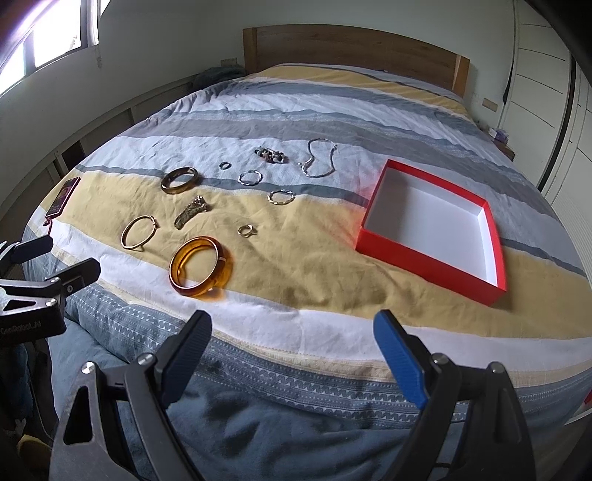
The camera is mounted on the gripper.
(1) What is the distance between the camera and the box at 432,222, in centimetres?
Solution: 30.1 centimetres
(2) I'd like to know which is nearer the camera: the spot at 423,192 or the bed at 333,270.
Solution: the bed at 333,270
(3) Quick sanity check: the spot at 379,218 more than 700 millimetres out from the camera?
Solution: no
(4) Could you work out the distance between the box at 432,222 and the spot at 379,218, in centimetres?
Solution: 9.2 centimetres
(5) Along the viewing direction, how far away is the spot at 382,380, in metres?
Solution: 0.163 metres
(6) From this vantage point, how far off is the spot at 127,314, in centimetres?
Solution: 18.7 centimetres
